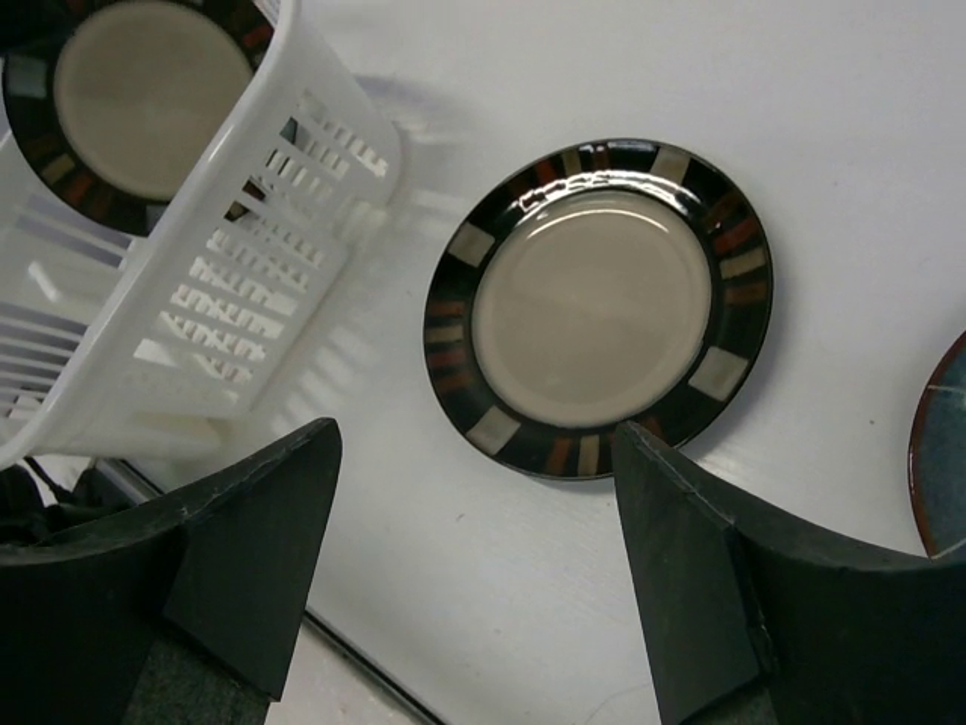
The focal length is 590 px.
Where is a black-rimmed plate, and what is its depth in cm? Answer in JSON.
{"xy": [598, 301], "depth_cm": 37.5}
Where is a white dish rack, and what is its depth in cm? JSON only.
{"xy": [136, 340], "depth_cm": 37.7}
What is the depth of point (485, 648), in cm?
35.2
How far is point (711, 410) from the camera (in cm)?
30.9
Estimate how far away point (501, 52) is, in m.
0.495
